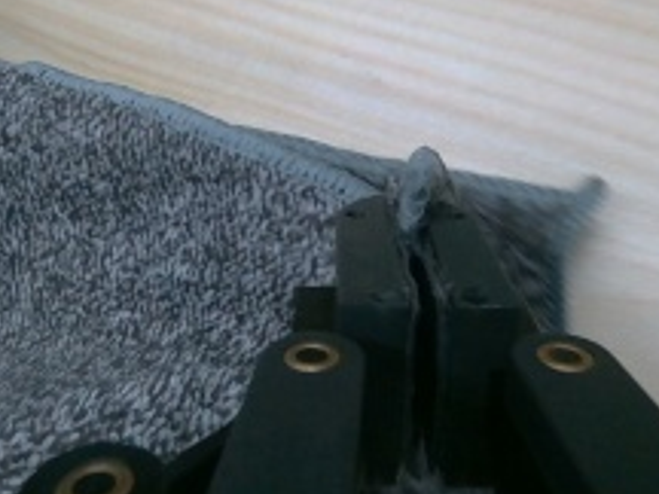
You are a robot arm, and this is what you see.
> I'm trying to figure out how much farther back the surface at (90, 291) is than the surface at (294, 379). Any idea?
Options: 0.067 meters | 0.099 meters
0.099 meters
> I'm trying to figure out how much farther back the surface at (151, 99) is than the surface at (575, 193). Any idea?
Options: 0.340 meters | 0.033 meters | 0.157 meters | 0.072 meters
0.033 meters
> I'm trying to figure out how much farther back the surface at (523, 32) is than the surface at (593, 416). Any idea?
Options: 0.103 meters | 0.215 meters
0.103 meters
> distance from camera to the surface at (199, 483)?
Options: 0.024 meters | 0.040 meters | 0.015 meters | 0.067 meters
0.067 meters
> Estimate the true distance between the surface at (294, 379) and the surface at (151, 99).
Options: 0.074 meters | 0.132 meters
0.132 meters
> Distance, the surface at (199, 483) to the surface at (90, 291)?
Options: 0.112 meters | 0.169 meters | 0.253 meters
0.112 meters
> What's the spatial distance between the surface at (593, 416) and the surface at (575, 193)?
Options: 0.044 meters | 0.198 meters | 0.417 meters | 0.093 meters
0.093 meters
